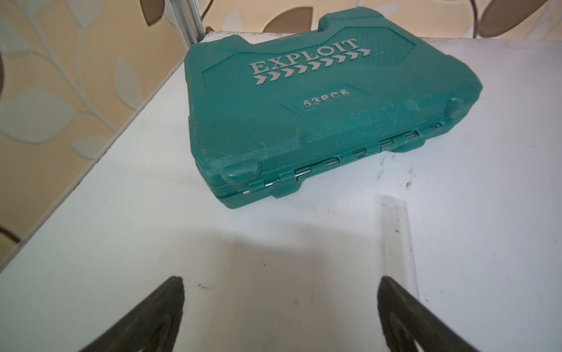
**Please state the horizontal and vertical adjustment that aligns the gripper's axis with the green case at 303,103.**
18 mm right, 66 mm up

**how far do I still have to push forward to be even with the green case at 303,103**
100 mm

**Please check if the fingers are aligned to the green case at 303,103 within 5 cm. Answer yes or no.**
no

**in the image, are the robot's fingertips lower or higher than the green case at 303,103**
lower

